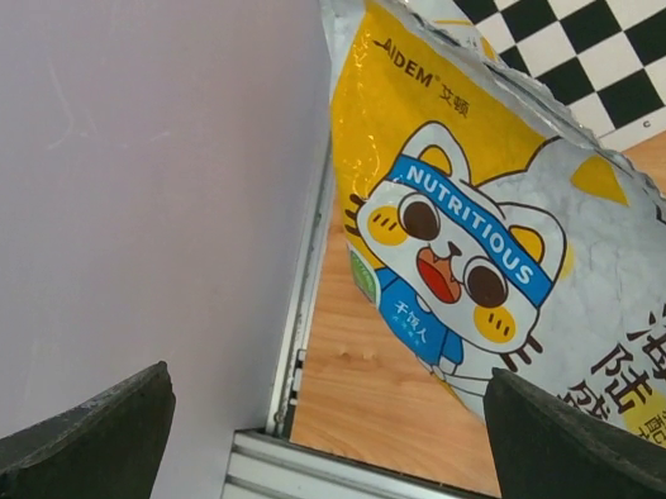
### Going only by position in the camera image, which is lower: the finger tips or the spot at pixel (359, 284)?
The finger tips

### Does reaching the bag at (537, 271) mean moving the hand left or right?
Right

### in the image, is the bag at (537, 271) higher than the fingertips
Yes

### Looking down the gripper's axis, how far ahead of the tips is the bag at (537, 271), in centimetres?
8.2 cm

